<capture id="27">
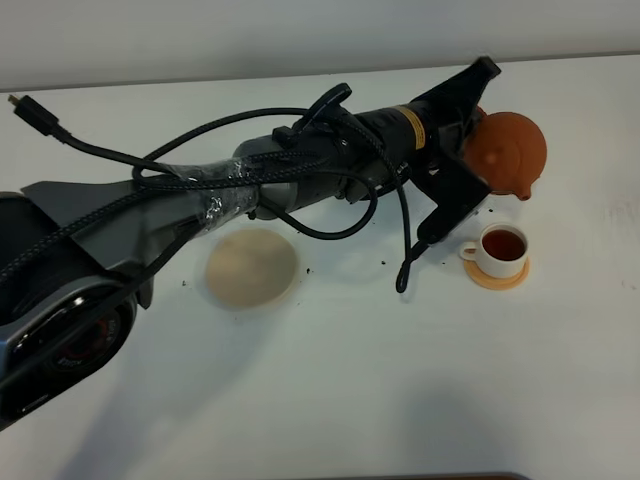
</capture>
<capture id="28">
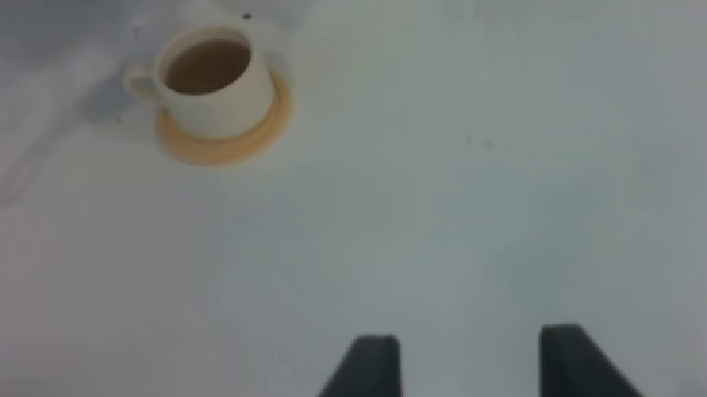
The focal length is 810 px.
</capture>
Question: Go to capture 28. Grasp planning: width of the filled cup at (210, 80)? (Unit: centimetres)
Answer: 5.9

